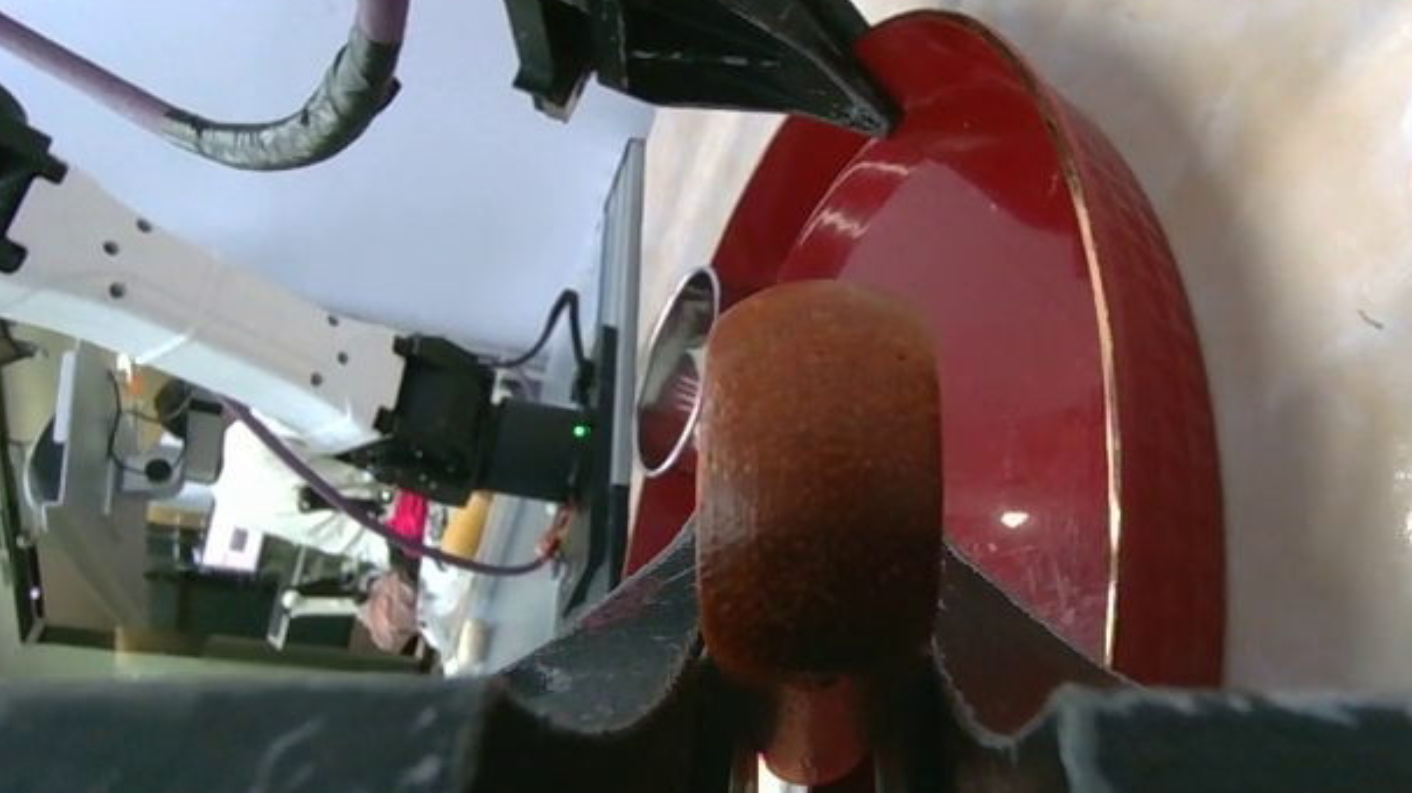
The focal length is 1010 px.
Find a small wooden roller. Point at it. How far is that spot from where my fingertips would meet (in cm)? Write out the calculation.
Where the fingertips would meet: at (825, 485), depth ≈ 14.9 cm
Small wooden roller: at (820, 409), depth ≈ 7.0 cm
Forward = object depth − fingertip depth = 7.0 − 14.9 = -7.9 cm
Right of the fingertips ≈ 0.2 cm
Down from the fingertips ≈ -1.6 cm
Straight-line distance = √(forward² + right² + down²) = √((-7.9)² + 0.2² + (-1.6)²) = 8.1 cm
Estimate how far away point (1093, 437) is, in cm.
18.3
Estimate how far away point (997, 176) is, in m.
0.24
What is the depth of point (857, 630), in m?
0.07
